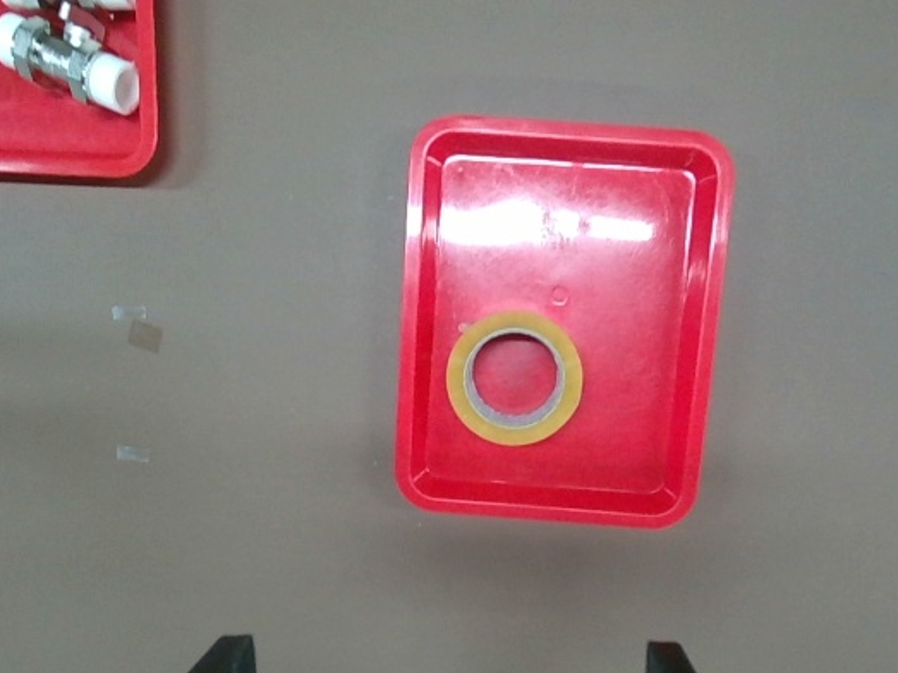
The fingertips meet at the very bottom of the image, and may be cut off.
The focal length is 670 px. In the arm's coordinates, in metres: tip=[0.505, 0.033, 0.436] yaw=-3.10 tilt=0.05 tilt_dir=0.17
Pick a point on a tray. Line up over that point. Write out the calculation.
Tray: at (428, 344)
Spot straight below the gripper: (505, 429)
Offset right in the picture ≈ -0.067 m
Offset up in the picture ≈ 0.071 m
Picture right, in the arm's axes = (cos(yaw), sin(yaw)) = (cos(-3.10), sin(-3.10)) = (-0.999, -0.042)
Picture up, in the arm's axes = (-sin(yaw), cos(yaw)) = (0.042, -0.999)
Move = offset right * picture right + offset up * picture up = -0.067 * (-0.999, -0.042) + 0.071 * (0.042, -0.999) = (0.070, -0.068) m
Goal = tip + move = (0.505, 0.033) + (0.070, -0.068) = (0.575, -0.035) m
Distance to move = sqrt(0.070^2 + (-0.068)^2) = 0.098 m
Lined up before moving (within 0.02 m)? 0.098 >= 0.02, so no
